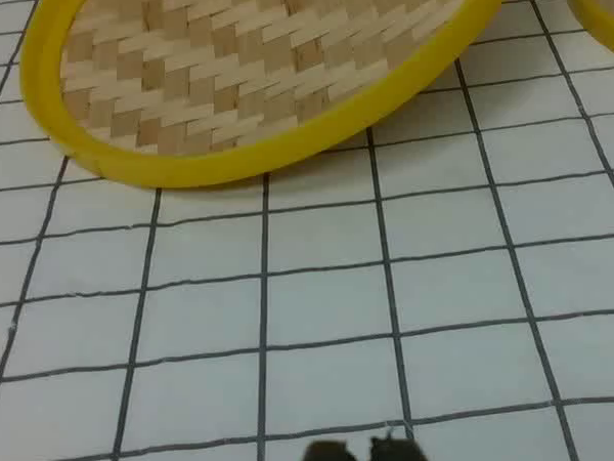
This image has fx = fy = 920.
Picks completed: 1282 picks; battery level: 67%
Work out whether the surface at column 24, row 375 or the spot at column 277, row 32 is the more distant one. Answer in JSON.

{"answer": "spot at column 277, row 32"}

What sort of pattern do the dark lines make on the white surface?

A grid

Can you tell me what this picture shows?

A round woven item with a yellow rim lies on a white surface marked with a dark grid, with part of another yellow-edged item at the top right and dark gripper tips at the bottom.

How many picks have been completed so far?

So far, 1282 picks have been completed.

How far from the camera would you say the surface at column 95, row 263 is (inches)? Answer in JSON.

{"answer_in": 14.8}

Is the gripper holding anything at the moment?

No, nothing visible

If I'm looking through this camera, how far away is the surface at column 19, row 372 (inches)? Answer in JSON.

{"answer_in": 13.1}

